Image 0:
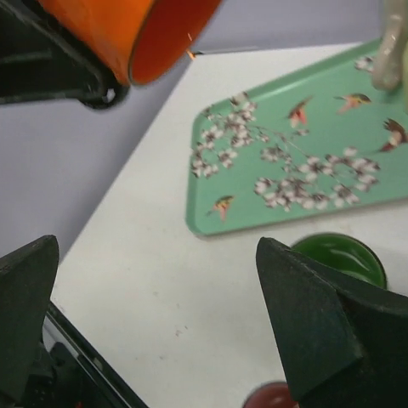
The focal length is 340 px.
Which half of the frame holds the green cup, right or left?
right
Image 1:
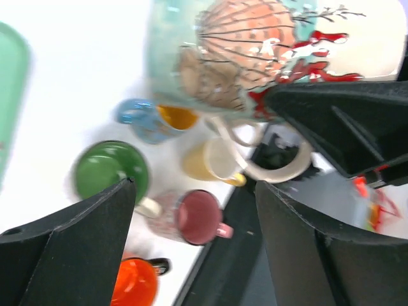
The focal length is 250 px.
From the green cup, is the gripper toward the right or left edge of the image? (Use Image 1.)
right
